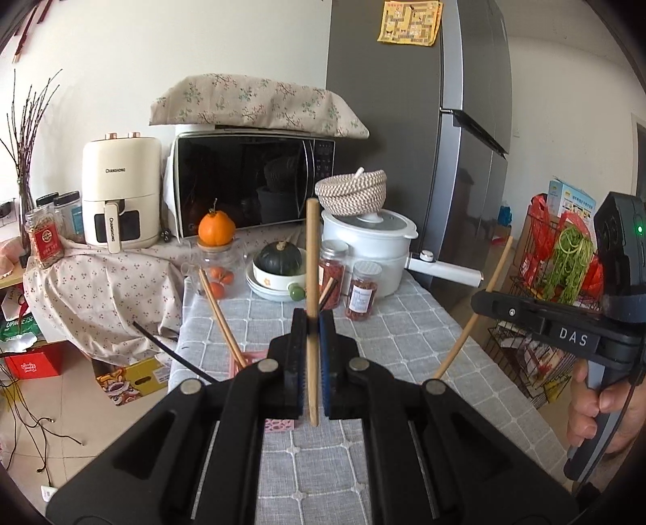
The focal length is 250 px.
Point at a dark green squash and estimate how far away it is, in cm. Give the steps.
Location: (281, 257)
Endpoints: (278, 241), (278, 274)
Size in the image = 274 - 241 = 33 px
Actual size ≈ 7.7 cm
Depth = focal length · actual size / size in the image = 250 · 7.7 / 33 = 58.3 cm
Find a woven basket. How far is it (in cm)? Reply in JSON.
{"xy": [344, 196], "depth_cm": 54.2}
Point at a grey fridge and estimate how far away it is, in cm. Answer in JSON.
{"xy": [434, 108], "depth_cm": 56.9}
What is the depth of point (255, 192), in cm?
62.2
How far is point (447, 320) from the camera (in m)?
0.513
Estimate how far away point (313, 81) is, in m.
0.876
